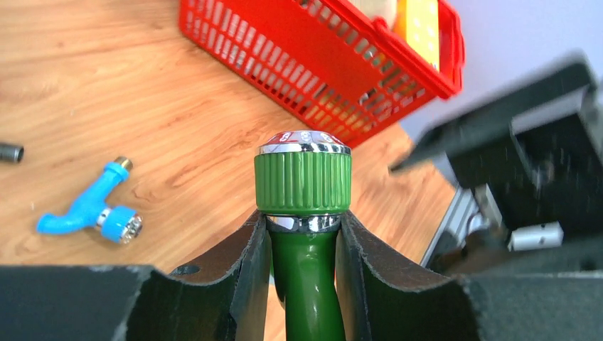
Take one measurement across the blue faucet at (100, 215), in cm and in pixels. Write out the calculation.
Physical size ≈ 7.0 cm
Edges: (82, 193), (122, 243)
Size in pixels = √((122 − 82)² + (243 − 193)²) = 64 px
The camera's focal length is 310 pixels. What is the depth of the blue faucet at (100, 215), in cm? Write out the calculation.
Depth = focal length × physical size ÷ size in pixels = 310 × 7.0 ÷ 64 = 33.9 cm
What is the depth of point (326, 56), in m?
0.456
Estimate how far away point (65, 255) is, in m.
0.309
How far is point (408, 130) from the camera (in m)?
0.790
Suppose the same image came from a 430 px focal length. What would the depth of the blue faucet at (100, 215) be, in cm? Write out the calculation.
Depth = focal length × physical size ÷ size in pixels = 430 × 7.0 ÷ 64 = 47.0 cm
